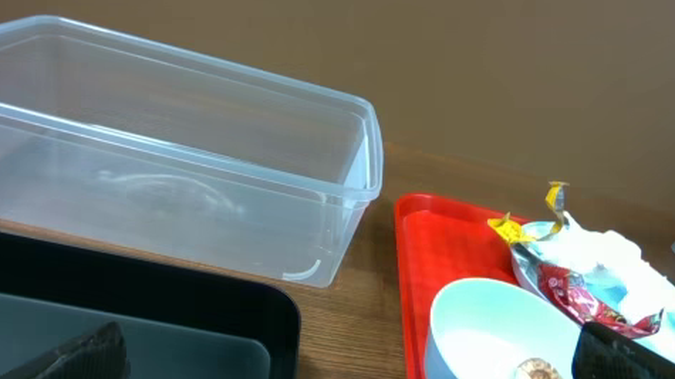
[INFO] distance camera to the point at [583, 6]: 53.4 centimetres
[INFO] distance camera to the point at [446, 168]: 60.3 centimetres
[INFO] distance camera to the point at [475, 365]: 32.1 centimetres
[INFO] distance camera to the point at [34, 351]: 25.3 centimetres
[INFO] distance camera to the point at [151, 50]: 43.0 centimetres
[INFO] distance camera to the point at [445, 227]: 47.1 centimetres
